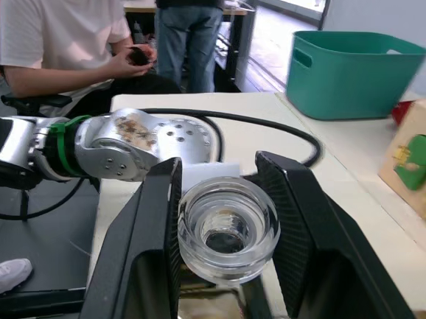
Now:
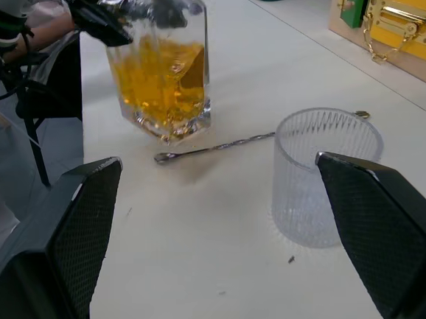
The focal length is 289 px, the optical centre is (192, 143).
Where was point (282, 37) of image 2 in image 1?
[326, 170]
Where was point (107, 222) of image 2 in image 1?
on the gripper
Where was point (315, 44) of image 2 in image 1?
[362, 190]
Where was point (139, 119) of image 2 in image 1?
hidden
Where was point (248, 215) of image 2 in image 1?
out of view
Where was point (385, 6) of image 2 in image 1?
out of view
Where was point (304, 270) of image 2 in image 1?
out of view
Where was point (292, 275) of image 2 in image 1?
out of view
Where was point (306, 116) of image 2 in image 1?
out of view
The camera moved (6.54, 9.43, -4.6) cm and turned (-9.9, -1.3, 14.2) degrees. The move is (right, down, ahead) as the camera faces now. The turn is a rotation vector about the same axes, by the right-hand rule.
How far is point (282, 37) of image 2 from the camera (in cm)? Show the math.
In image 1: (326, 170)
Lens distortion: small
Without the rotation = (326, 170) rotated by (9.9, 1.3, -14.2) degrees = (332, 85)
Parallax in x = 332 − 282 = 50 px
Pixels from centre = 332 − 192 = 140 px
Depth = (focal length × move right − pixels from centre × move ahead) ÷ parallax = (289 × 6.54 − 140 × (-4.6)) ÷ 50 = (1890.06 − (-644)) ÷ 50 = 2534.06 ÷ 50 = 50.7 cm
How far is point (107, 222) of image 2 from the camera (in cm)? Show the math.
In image 1: it moves with the camera, so can't triangulate
Depth by eye ≈ 8.9 cm
